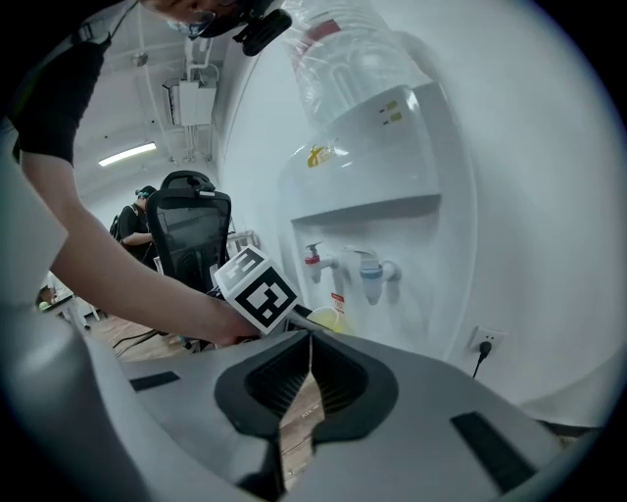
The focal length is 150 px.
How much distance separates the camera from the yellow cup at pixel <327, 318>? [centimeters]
28.3
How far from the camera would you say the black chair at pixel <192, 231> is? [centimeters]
55.5
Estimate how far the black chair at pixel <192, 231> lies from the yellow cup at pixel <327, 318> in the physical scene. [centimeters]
67.5
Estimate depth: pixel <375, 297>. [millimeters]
152
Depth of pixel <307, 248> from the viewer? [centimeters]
23.3
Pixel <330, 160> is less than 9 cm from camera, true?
nope
